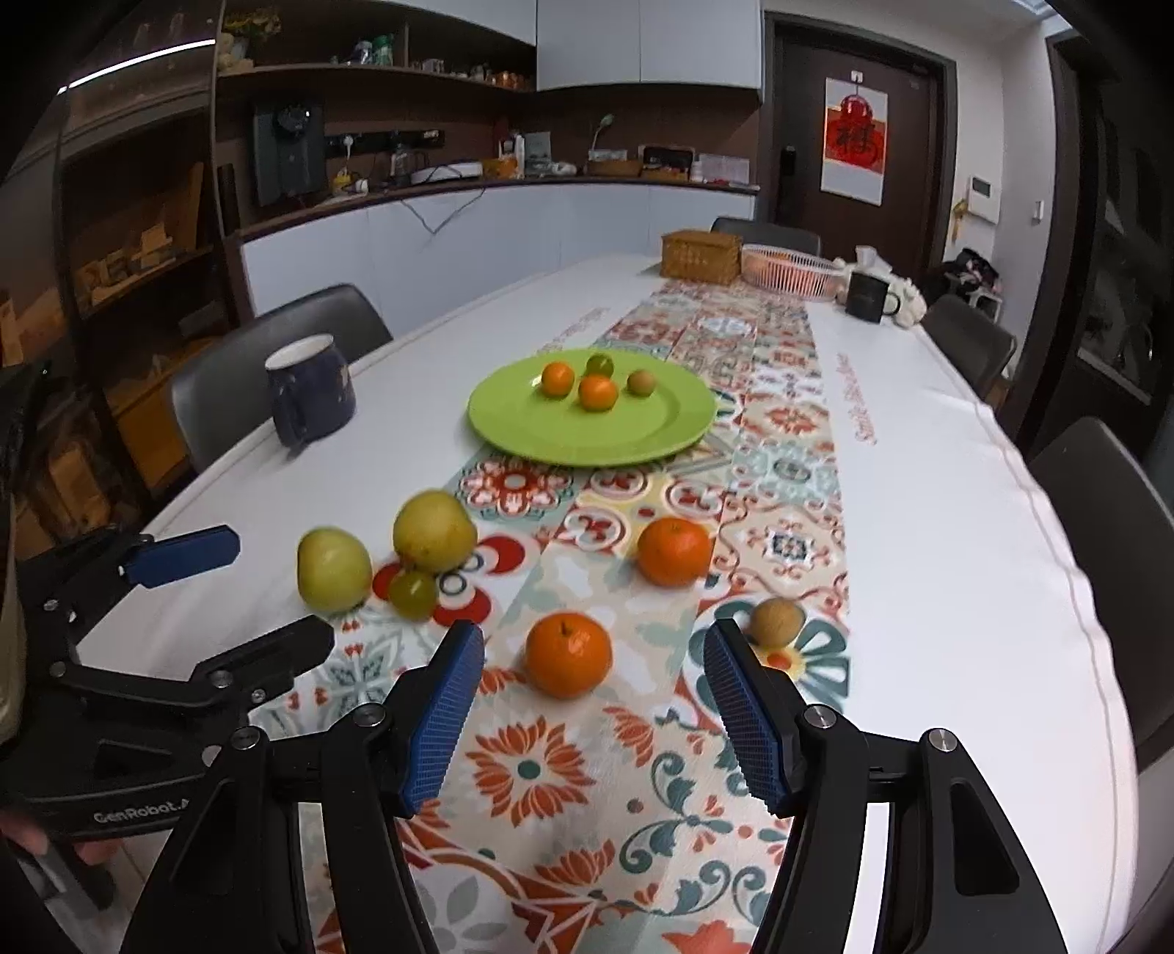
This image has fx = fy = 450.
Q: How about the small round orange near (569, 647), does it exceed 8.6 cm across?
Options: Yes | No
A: No
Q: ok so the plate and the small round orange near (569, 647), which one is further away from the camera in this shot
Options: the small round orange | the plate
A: the plate
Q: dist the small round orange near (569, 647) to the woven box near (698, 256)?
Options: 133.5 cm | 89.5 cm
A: 89.5 cm
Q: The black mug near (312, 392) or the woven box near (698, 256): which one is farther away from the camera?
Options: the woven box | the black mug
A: the woven box
